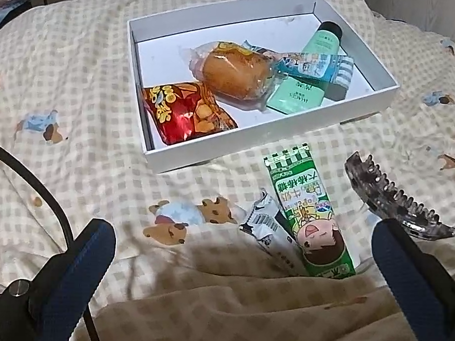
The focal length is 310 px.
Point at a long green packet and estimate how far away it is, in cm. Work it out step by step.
Location: (301, 193)
Edge pixels: (288, 223), (332, 207)
Apparent size = √((332 − 288)² + (223 − 207)²) = 47 px
Physical size ≈ 3.7 cm
Distance = focal length × physical size ÷ apparent size = 310 × 3.7 ÷ 47 = 24.4 cm
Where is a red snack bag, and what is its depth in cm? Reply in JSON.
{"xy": [185, 111], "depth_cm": 25.8}
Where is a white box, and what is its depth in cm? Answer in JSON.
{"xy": [279, 23], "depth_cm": 40.0}
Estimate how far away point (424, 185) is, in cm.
25.4
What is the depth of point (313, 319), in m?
0.122
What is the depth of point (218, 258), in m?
0.205
